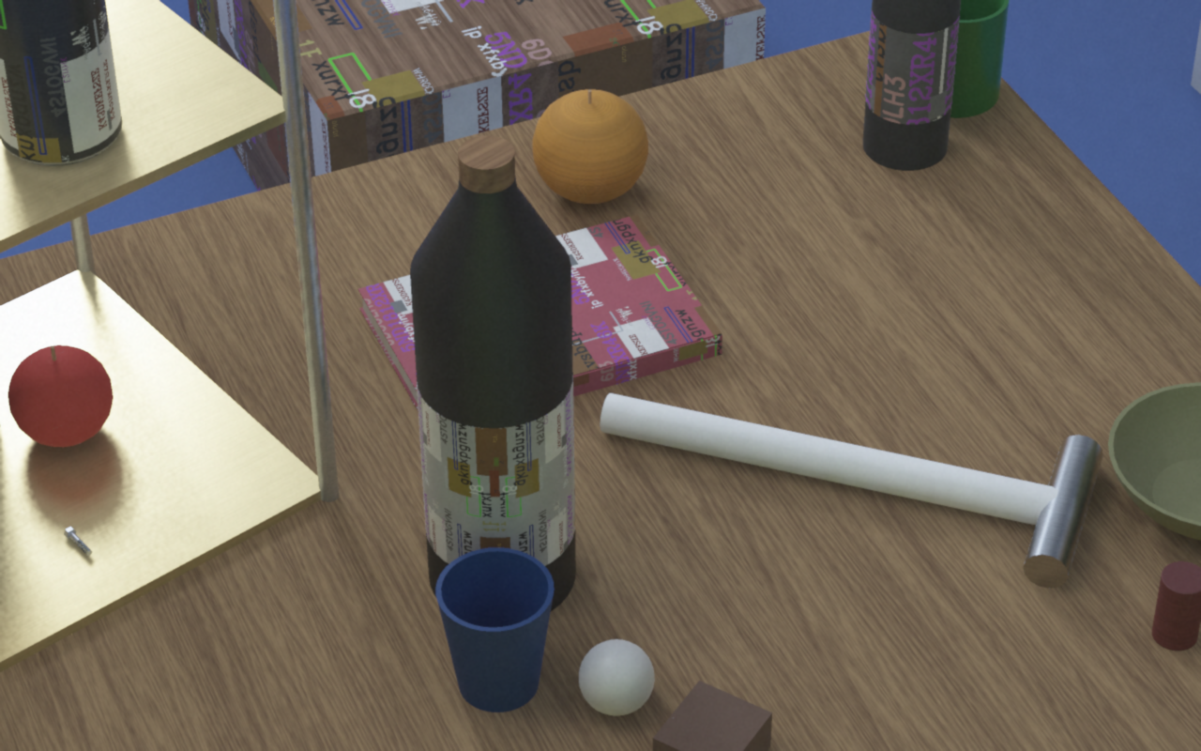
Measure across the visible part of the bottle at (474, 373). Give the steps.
Real size ≈ 8.6 cm
Edges: (416, 375), (572, 371)
Size in the image = √((572 - 416)² + (375 - 371)²) = 156 px
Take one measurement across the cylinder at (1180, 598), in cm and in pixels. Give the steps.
Real size ≈ 5.3 cm
Edges: (1172, 650), (1186, 562)
Size in the image = √((1186 - 1172)² + (650 - 562)²) = 89 px
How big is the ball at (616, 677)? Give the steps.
Real size ≈ 4.2 cm
Edges: (616, 639), (616, 715)
Size in the image = 715 - 639 = 76 px
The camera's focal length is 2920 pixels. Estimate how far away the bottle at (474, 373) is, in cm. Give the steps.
Distance = focal length × real size / size in the image = 2920 × 8.6 / 156 = 161.0 cm
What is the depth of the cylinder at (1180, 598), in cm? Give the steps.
Distance = focal length × real size / size in the image = 2920 × 5.3 / 89 = 173.9 cm
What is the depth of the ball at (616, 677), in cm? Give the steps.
Distance = focal length × real size / size in the image = 2920 × 4.2 / 76 = 161.4 cm
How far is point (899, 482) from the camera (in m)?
1.772
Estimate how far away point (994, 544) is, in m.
1.756
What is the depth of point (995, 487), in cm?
175.9
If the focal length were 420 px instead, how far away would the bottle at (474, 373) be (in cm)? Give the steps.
Distance = focal length × real size / size in the image = 420 × 8.6 / 156 = 23.2 cm
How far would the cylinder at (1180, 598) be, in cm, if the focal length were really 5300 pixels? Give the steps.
Distance = focal length × real size / size in the image = 5300 × 5.3 / 89 = 315.6 cm
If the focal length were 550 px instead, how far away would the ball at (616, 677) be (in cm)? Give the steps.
Distance = focal length × real size / size in the image = 550 × 4.2 / 76 = 30.4 cm
